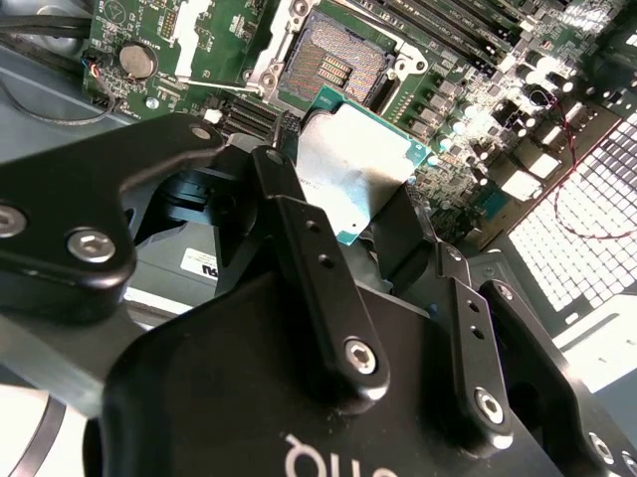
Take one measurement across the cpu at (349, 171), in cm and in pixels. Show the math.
Physical span ≈ 4.3 cm
Endpoints: (298, 138), (388, 197)
Apparent span = √((388 − 298)² + (197 − 138)²) = 108 px
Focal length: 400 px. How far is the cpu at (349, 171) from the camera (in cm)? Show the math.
Depth = focal length × physical span ÷ apparent span = 400 × 4.3 ÷ 108 = 15.9 cm
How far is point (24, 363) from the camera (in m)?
0.062
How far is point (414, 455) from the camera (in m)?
0.066
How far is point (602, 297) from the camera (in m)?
0.211
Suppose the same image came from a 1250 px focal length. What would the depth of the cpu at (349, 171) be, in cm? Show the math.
Depth = focal length × physical span ÷ apparent span = 1250 × 4.3 ÷ 108 = 49.8 cm
